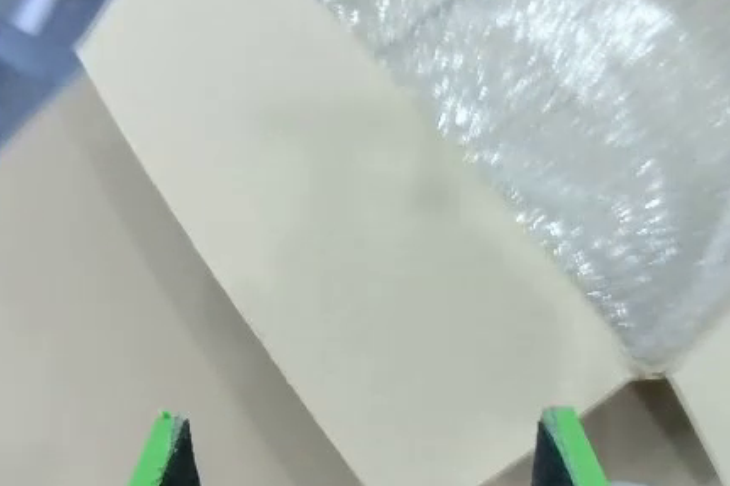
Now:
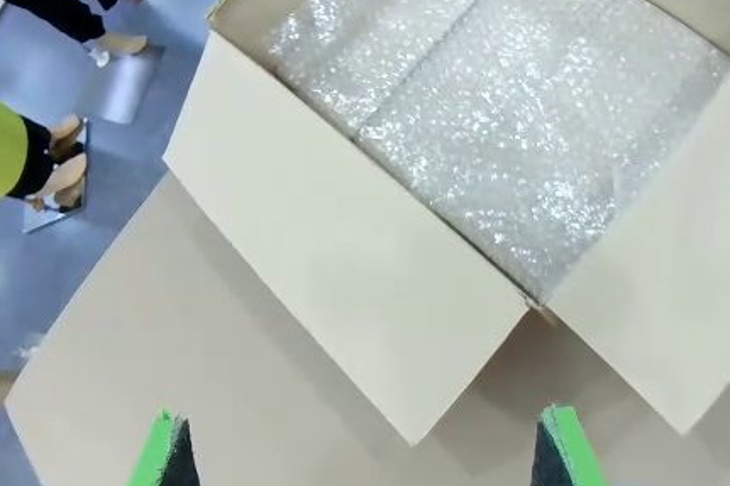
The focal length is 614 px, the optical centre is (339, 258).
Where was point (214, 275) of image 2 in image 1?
[119, 228]
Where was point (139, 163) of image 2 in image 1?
[40, 79]
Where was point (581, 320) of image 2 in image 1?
[708, 404]
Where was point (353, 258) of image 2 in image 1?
[356, 247]
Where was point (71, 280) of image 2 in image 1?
out of view
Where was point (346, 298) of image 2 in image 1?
[332, 306]
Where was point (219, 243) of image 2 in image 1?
[133, 184]
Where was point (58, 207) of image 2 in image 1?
out of view
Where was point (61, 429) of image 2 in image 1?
out of view
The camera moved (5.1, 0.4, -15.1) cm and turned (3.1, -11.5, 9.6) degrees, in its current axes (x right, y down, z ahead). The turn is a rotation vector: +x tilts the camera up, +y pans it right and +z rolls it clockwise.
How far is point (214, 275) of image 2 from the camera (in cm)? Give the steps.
In image 1: (119, 228)
Lens distortion: too large to triangulate
Estimated depth ≈ 55.3 cm
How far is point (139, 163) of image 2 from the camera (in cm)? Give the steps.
In image 1: (40, 79)
Lens distortion: too large to triangulate
Estimated depth ≈ 189.6 cm
